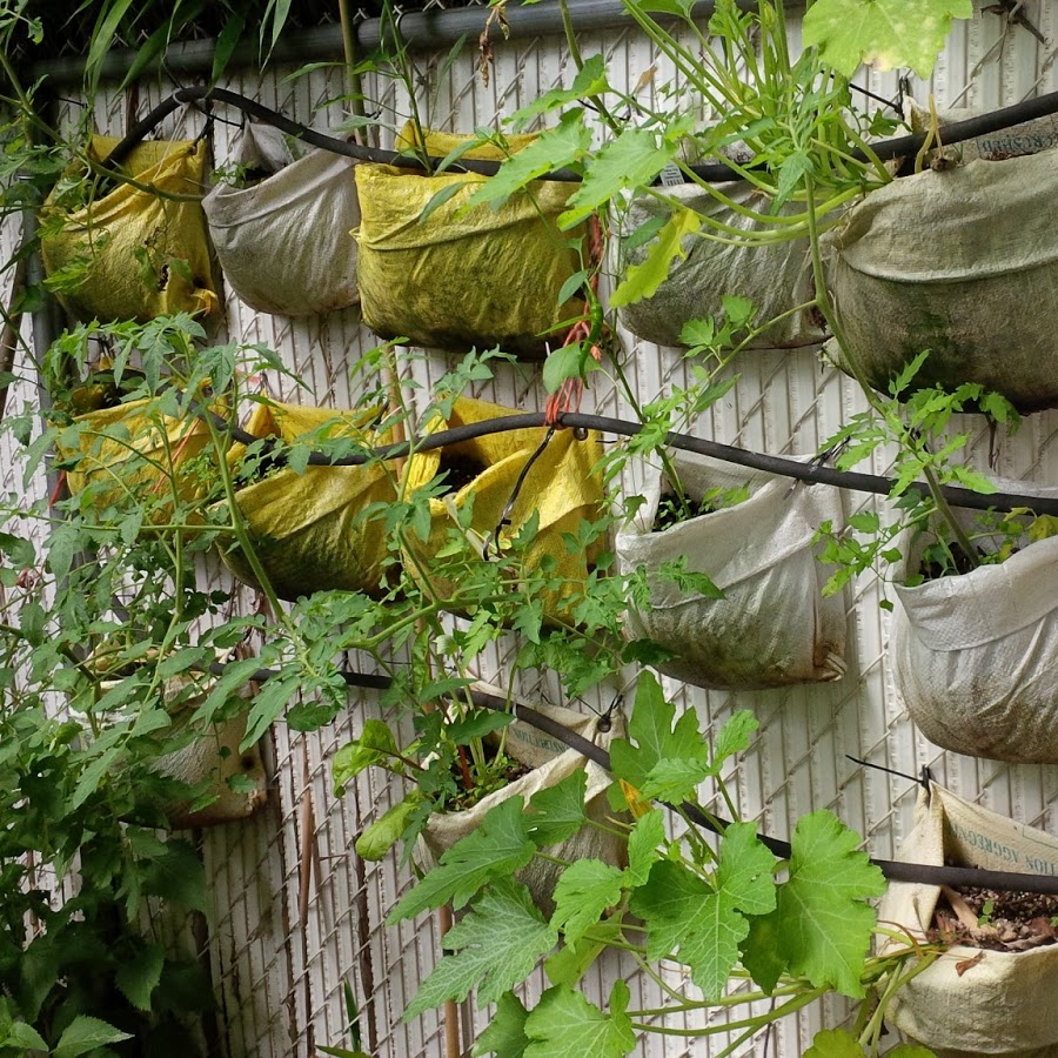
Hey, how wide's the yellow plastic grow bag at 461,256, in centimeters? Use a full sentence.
Edge to edge, the yellow plastic grow bag at 461,256 spans 30.1 cm.
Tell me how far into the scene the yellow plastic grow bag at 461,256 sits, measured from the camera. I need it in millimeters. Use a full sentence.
Relative to the camera, the yellow plastic grow bag at 461,256 sits at a depth of 2100 mm.
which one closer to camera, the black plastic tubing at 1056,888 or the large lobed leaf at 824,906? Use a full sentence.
Of the two, the black plastic tubing at 1056,888 and the large lobed leaf at 824,906, the one nearest the camera is the large lobed leaf.
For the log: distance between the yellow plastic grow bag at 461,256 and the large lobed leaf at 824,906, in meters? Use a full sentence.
Going straight from the yellow plastic grow bag at 461,256 to the large lobed leaf at 824,906 covers 0.960 m.
